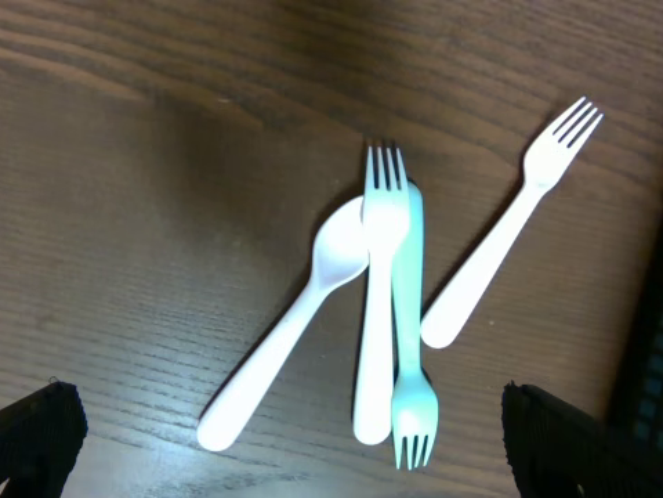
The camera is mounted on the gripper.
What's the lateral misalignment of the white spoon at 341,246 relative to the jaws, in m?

0.03 m to the right

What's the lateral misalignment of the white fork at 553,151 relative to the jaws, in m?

0.15 m to the right

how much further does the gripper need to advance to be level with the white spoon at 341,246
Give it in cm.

14 cm

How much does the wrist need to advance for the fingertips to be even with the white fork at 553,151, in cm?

18 cm

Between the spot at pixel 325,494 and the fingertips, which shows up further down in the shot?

the spot at pixel 325,494

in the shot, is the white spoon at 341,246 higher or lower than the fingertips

higher

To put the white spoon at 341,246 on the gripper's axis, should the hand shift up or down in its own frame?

down

